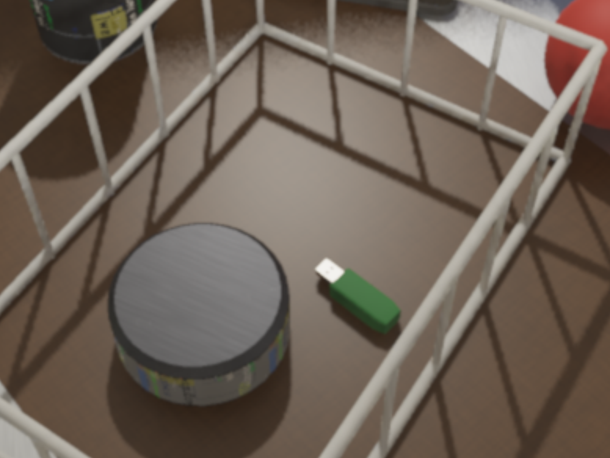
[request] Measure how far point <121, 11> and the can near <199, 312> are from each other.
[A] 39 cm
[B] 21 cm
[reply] B
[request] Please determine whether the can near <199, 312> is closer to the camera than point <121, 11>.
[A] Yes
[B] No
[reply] A
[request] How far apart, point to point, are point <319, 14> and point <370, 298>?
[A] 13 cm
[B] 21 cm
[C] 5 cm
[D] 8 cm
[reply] B
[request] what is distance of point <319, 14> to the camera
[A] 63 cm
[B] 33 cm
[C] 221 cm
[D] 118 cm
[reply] A
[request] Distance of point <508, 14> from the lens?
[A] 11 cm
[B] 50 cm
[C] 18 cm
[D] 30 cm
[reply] B
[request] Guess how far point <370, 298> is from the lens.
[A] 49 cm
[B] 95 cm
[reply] A
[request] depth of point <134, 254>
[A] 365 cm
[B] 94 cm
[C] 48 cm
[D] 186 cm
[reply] C
